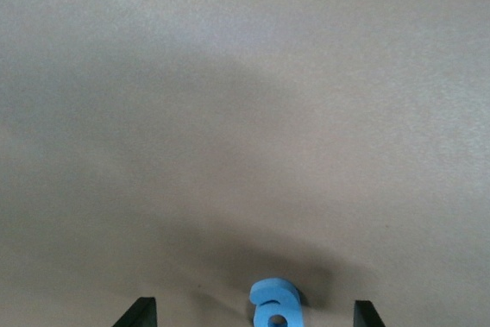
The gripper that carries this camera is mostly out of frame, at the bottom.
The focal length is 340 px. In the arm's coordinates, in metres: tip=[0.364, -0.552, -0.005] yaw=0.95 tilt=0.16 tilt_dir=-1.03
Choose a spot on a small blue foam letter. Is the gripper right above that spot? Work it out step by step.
Small blue foam letter: pixel (279, 316)
Spot straight below the gripper: (256, 316)
Offset right in the image ≈ 0.011 m
Offset up in the image ≈ -0.001 m
Image right, in the arm's axes = (cos(yaw), sin(yaw)) = (cos(0.95), sin(0.95)) = (0.582, 0.813)
Image up, in the arm's axes = (-sin(yaw), cos(yaw)) = (-0.813, 0.582)
Move = offset right × image right + offset up × image up = 0.011 × (0.582, 0.813) + (-0.001) × (-0.813, 0.582) = (0.007, 0.008) m
Goal = tip + move = (0.364, -0.552) + (0.007, 0.008) = (0.371, -0.544) m
Length of the move = √(0.007² + 0.008²) = 0.011 m
Lined up (within 0.02 m)? 0.011 < 0.02, so yes
